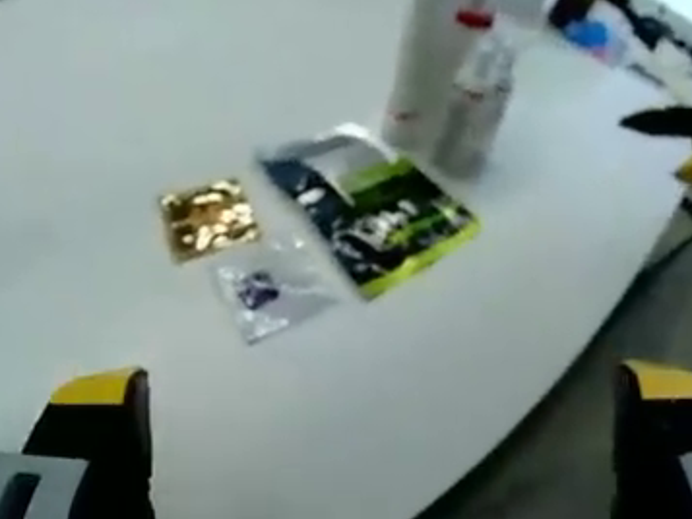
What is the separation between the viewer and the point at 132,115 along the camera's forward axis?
0.343 metres

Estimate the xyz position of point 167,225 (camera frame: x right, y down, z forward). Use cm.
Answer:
(-12.5, -2.0, 26.9)

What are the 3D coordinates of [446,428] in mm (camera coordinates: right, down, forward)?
(54, 95, 210)

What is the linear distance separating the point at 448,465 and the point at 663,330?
22.2 cm

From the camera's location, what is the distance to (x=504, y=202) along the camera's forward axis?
0.339 m

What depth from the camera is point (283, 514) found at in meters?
0.171

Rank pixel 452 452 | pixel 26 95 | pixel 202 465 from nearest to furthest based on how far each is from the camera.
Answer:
pixel 202 465, pixel 452 452, pixel 26 95

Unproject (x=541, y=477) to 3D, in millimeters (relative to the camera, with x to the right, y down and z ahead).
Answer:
(107, 129, 192)

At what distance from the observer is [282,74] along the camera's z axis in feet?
1.398

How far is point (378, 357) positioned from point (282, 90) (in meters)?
0.302

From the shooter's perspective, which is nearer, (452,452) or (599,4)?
(452,452)

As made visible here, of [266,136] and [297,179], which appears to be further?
[266,136]

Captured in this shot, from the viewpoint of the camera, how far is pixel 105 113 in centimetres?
33.9

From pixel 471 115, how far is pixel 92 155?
323mm

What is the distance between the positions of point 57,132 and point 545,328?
1.479 ft

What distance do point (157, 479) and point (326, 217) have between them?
0.670 ft

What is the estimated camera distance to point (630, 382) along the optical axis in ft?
0.295

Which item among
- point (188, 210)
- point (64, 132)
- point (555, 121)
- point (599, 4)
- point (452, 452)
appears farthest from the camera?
point (599, 4)

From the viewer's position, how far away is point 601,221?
343mm

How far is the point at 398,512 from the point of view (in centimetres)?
17.8

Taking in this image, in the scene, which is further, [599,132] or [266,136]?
[599,132]

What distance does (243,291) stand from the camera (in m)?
0.248

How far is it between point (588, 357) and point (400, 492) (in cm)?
16.2
